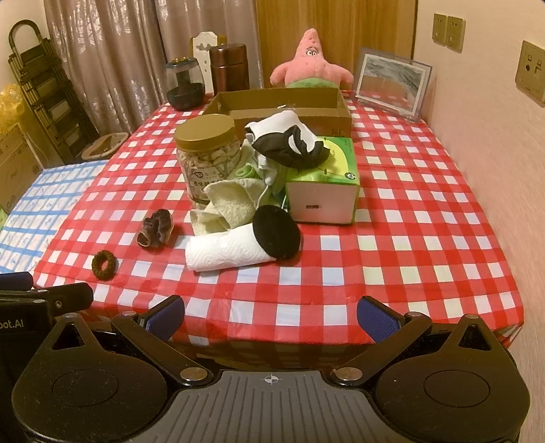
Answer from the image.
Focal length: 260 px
Which has the larger depth value, the point at (224, 15) or the point at (295, 69)? the point at (224, 15)
Tell me the distance from the camera to the point at (399, 191). 427 mm
Identify the one closer to the camera: the point at (250, 51) or the point at (82, 176). the point at (82, 176)
Give me the depth of the point at (90, 284). 327 mm
How far would I have to move to get from the point at (215, 70) to the point at (295, 69) in a straight line? 225 mm
what depth is the point at (215, 70) at 662 mm
I want to know how far the point at (399, 191) is from the point at (82, 176). 1359 mm
